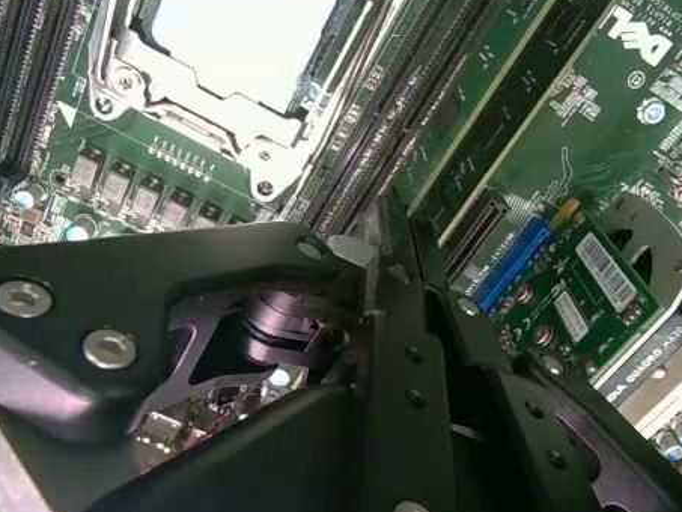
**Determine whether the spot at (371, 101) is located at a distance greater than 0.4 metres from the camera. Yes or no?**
no

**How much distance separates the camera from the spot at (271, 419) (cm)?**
Depth: 7.9 centimetres.

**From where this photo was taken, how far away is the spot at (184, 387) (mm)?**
About 99 millimetres from the camera.

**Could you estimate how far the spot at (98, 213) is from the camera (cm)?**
20.8 centimetres.

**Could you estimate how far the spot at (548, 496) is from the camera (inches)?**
It's roughly 3.0 inches from the lens.

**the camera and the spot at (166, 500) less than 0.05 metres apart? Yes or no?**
no

